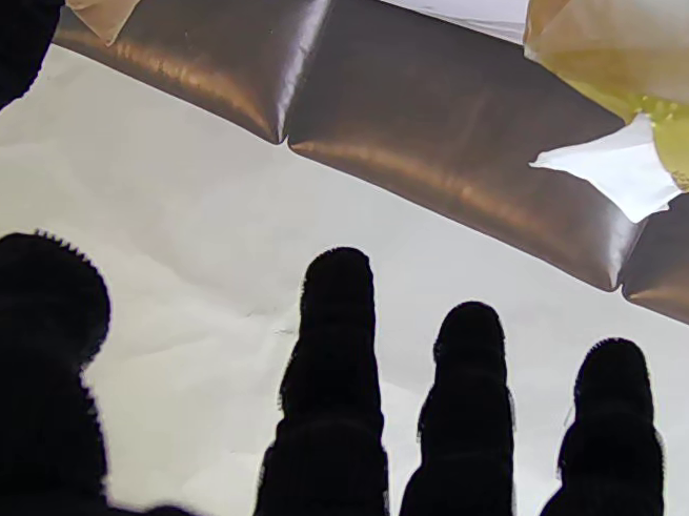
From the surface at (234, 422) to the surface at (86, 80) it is 453 mm.
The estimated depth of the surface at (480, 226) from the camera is 563 mm.
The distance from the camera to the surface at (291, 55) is 647 mm.
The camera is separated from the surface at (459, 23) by 552 mm.
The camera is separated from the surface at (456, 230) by 577 mm.
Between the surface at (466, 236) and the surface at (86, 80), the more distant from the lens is the surface at (86, 80).
